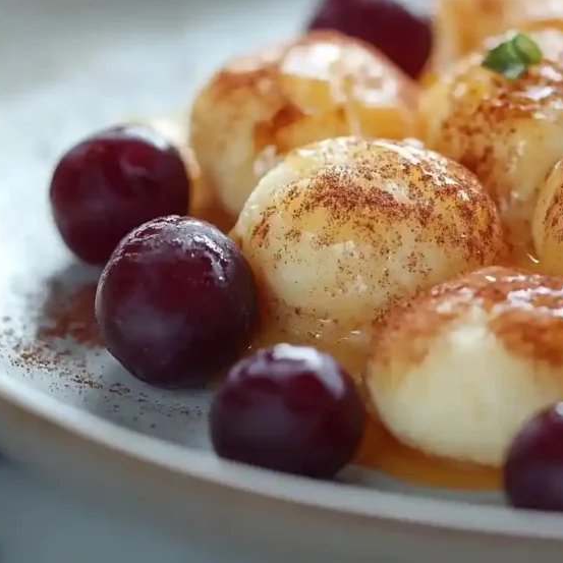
the dark red cherry at (177, 301) span across - 2 cm
the dark red cherry at (177, 301) distance to camera - 26 cm
lens-to-small herb leaf at (513, 56) distance - 30 cm
